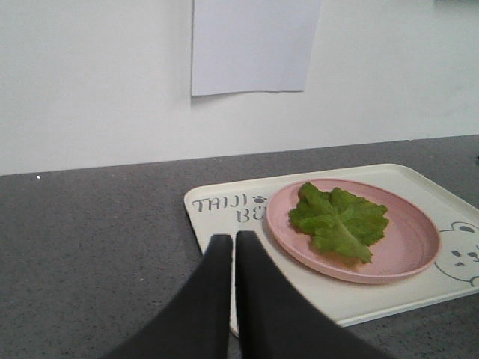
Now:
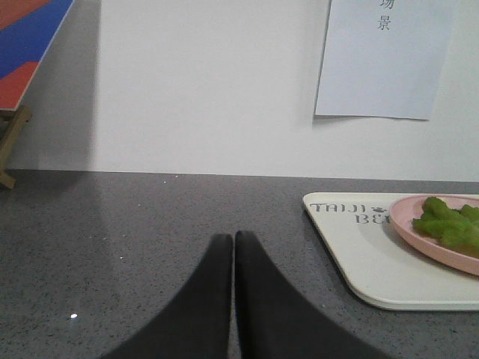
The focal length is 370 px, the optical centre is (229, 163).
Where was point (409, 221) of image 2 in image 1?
[286, 213]
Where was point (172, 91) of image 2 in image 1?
[13, 78]
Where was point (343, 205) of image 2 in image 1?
[225, 198]
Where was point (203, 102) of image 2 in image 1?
[57, 89]
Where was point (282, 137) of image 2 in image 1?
[159, 121]
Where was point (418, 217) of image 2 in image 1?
[295, 206]
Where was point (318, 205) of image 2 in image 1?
[201, 202]
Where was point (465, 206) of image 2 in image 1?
[336, 188]
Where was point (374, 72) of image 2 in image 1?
[249, 45]
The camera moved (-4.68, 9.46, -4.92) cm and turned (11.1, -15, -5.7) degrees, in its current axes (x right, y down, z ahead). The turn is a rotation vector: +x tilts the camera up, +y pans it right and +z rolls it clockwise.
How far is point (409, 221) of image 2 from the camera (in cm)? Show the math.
Same point in image 1: (286, 213)
Lens distortion: small
With the camera's turn undone = (286, 213) rotated by (-11.1, 15, 5.7) degrees = (388, 308)
Shift in y = 308 − 221 = 87 px
Pixels from centre = 308 − 163 = 145 px
Depth = (focal length × move down − pixels from centre × move ahead) / shift = (370 × 9.46 − 145 × (-4.92)) / 87 = (3500.2 − (-713.4)) / 87 = 4213.6 / 87 = 48.4 cm
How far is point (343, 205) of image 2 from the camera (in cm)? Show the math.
Same point in image 1: (225, 198)
Lens distortion: small
With the camera's turn undone = (225, 198) rotated by (-11.1, 15, 5.7) degrees = (318, 280)
Shift in y = 280 − 205 = 75 px
Pixels from centre = 280 − 163 = 117 px
Depth = (focal length × move down − pixels from centre × move ahead) / shift = (370 × 9.46 − 117 × (-4.92)) / 75 = (3500.2 − (-575.64)) / 75 = 4075.84 / 75 = 54.3 cm
